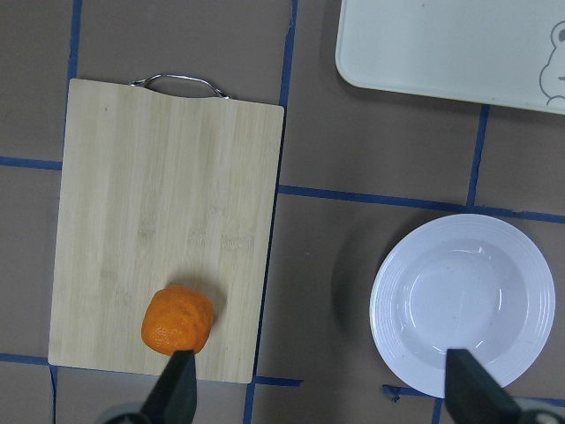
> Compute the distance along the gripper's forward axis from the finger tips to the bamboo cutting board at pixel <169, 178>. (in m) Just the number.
0.318
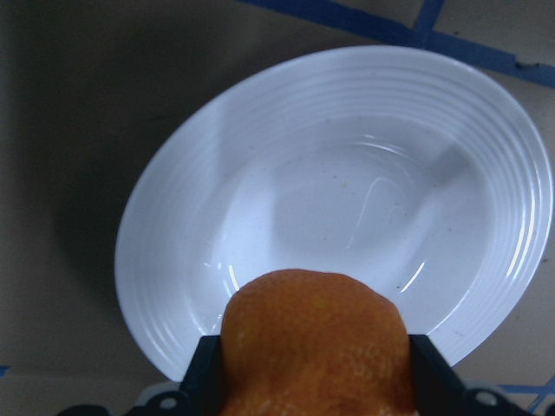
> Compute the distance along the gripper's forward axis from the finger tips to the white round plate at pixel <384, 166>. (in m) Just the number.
0.053
